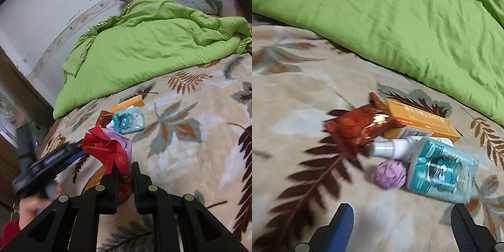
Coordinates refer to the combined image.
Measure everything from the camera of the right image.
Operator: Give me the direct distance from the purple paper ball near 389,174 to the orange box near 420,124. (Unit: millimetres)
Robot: About 86 mm, straight-line.
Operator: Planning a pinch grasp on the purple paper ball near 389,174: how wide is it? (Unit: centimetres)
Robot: The purple paper ball near 389,174: about 3.2 cm.
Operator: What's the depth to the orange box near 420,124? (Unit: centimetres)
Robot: It's roughly 24.5 cm from the lens.
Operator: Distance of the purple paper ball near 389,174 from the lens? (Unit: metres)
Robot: 0.188 m.
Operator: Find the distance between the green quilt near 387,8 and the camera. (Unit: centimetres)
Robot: Roughly 33.2 cm from the viewpoint.
